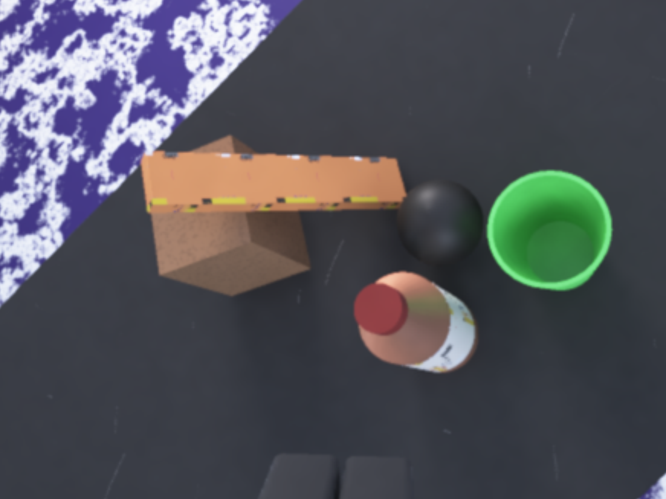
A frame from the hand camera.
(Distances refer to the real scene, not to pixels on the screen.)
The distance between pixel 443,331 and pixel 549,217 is 5.6 inches.
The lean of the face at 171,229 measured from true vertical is 90°.
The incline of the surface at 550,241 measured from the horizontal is 0°.
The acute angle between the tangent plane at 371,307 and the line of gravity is 90°.
